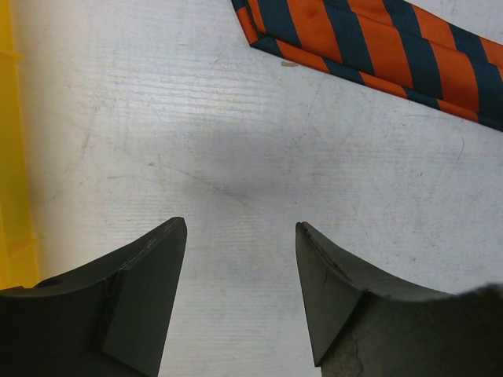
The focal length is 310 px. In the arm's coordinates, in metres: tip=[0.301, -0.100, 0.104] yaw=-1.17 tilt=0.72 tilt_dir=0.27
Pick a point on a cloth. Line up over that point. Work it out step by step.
Cloth: pixel (388, 46)
Spot straight below the gripper: (231, 193)
Error right in the image ≈ 0.112 m
Error up in the image ≈ 0.108 m
Image right, in the arm's axes = (cos(yaw), sin(yaw)) = (cos(-1.17), sin(-1.17)) = (0.390, -0.921)
Image up, in the arm's axes = (-sin(yaw), cos(yaw)) = (0.921, 0.390)
Move = error right × image right + error up × image up = 0.112 × (0.390, -0.921) + 0.108 × (0.921, 0.390) = (0.143, -0.061) m
Goal = tip + move = (0.301, -0.100) + (0.143, -0.061) = (0.444, -0.161) m
Distance to move = √(0.143² + (-0.061)²) = 0.155 m
Lined up before the move (within 0.02 m)? 0.155 ≥ 0.02, so no
